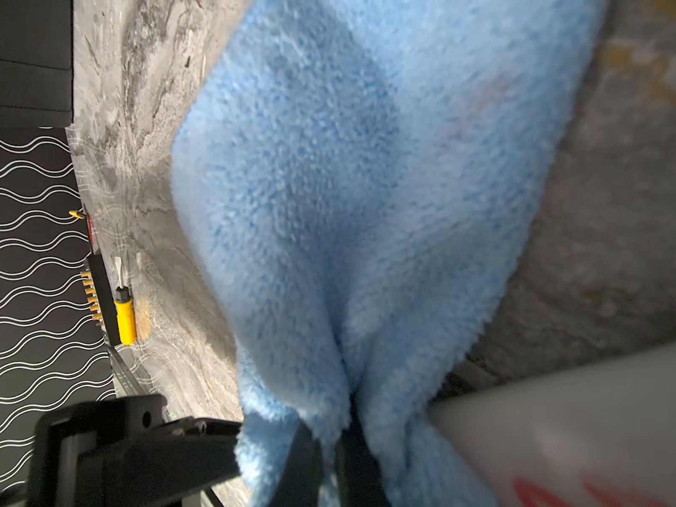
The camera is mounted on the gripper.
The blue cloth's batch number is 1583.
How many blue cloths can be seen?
One
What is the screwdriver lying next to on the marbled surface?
It is lying next to a black holder with a row of small brass-coloured pieces.
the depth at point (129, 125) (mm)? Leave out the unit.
249
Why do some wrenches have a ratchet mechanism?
A ratchet lets you keep turning a fastener in one direction without lifting the wrench off and repositioning it.
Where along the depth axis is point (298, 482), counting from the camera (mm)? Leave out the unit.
64
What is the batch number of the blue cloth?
1583
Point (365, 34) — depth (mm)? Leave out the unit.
71
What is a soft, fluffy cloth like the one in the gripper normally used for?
It is normally used for wiping, drying or dusting surfaces.
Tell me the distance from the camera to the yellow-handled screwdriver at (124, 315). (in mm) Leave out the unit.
375
